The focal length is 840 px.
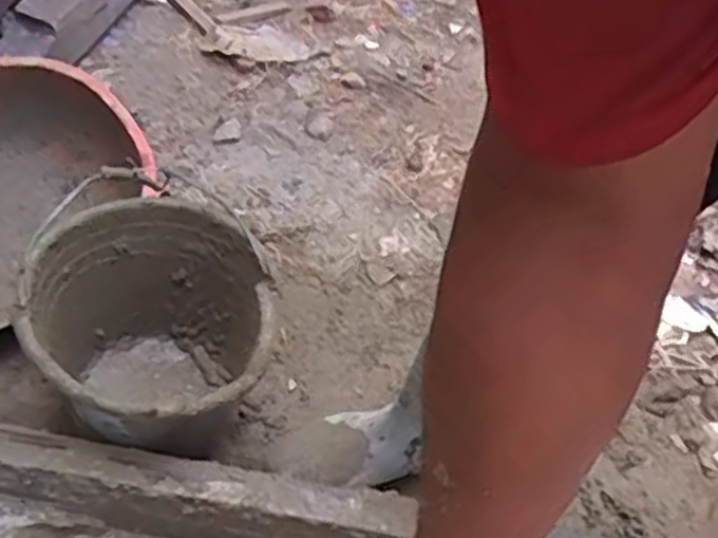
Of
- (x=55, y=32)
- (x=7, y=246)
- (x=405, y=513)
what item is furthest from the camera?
(x=55, y=32)

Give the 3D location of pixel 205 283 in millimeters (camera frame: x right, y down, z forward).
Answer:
(-190, 18, 1028)

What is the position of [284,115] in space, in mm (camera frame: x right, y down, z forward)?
(-134, -271, 1506)

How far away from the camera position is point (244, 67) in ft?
5.174

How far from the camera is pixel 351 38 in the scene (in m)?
1.722

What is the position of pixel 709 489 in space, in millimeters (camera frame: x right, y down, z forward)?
(456, 290, 1123)

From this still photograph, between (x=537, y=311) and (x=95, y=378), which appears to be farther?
(x=95, y=378)

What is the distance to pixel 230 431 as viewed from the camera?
40.03 inches

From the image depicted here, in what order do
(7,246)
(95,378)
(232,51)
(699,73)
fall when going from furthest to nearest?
(232,51) > (7,246) > (95,378) > (699,73)

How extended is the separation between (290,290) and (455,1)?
0.956 meters

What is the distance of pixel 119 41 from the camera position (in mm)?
1567

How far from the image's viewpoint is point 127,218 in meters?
0.984

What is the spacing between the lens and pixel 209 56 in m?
1.578

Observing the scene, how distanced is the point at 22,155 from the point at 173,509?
25.47 inches

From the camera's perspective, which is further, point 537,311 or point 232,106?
point 232,106

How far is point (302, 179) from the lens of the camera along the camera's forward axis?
1.401 metres

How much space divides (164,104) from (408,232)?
1.598 ft

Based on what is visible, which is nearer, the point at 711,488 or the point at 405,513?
the point at 405,513

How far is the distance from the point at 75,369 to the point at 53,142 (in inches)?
15.73

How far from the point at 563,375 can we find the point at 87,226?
72.2 centimetres

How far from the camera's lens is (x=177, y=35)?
64.26 inches

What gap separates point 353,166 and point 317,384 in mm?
485

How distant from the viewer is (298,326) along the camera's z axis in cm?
116.9
